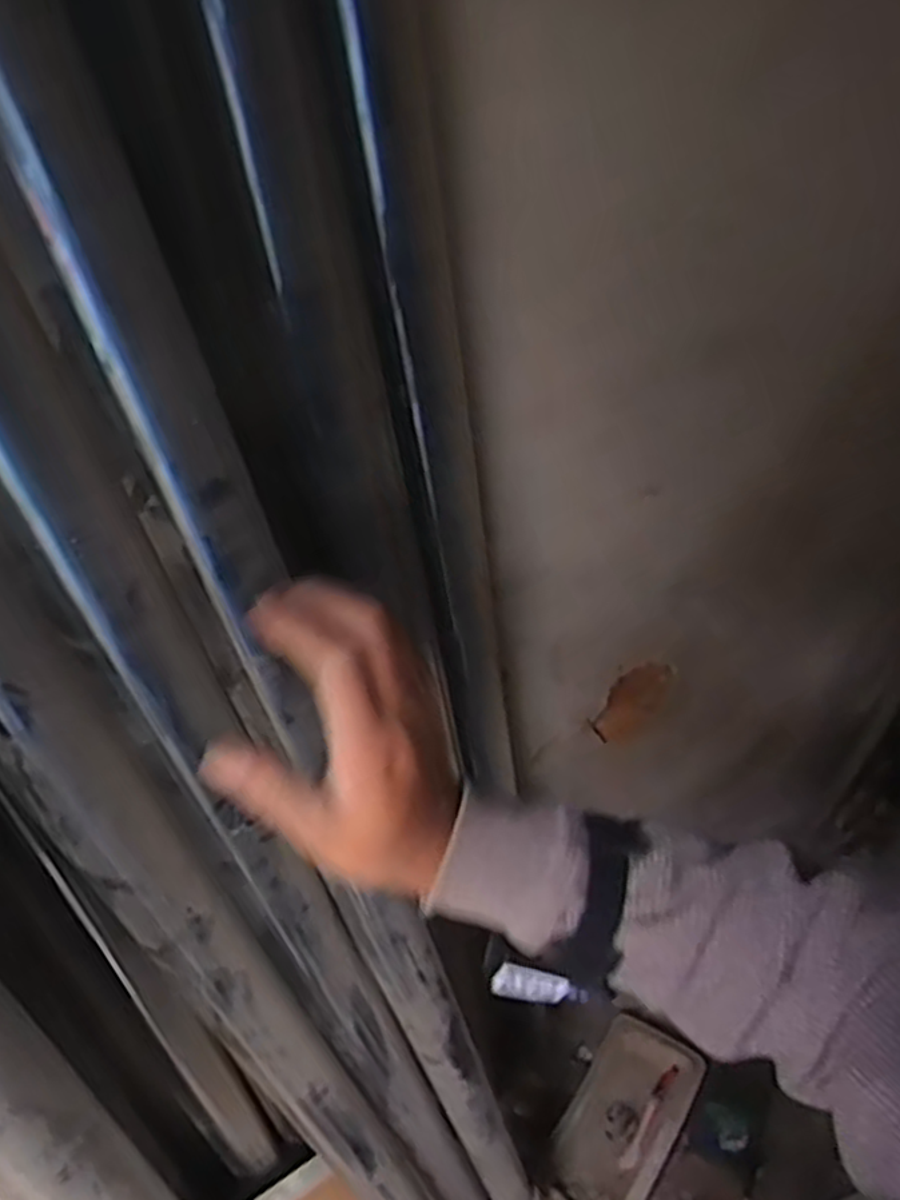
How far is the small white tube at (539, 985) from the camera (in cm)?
46.7
